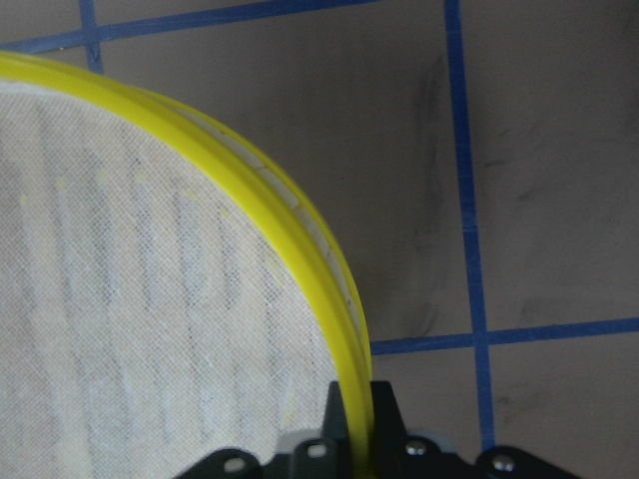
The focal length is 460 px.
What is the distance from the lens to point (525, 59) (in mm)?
297

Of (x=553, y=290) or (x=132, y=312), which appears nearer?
(x=132, y=312)

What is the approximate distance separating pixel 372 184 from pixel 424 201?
0.037 meters

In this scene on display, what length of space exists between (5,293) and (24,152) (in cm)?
5.0

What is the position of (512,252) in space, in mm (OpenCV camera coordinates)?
(127, 11, 313)

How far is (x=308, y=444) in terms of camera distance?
11.5 centimetres

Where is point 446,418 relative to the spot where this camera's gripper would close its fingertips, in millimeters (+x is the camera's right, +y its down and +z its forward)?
(76, 71, 171)

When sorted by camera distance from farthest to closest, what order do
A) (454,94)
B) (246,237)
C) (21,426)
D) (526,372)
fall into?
(526,372)
(454,94)
(21,426)
(246,237)

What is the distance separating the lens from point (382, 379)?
0.330 meters

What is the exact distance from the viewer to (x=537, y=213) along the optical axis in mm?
309

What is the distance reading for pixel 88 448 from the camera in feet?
0.561

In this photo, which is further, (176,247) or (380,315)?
(380,315)

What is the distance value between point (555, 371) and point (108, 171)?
0.311m

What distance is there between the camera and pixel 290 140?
31.3 centimetres

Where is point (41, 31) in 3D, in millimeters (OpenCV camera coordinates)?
(-195, -141, 314)

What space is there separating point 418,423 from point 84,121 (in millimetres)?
292

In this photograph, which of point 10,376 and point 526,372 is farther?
point 526,372

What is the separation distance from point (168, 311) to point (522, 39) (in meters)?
0.273

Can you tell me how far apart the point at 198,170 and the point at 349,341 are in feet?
0.232

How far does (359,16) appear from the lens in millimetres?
300

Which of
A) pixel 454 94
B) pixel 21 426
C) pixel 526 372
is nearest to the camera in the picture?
pixel 21 426

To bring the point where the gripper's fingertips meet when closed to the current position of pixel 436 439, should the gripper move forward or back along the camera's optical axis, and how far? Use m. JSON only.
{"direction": "back", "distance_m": 0.042}

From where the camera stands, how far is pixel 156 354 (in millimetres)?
161

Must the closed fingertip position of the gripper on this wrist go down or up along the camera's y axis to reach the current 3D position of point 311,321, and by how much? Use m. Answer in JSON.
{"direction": "up", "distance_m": 0.032}

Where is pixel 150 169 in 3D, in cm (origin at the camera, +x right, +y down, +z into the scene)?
(-5.6, -2.1, 14.6)

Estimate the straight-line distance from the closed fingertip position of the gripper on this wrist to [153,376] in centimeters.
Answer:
7.3

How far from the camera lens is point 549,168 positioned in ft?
0.998
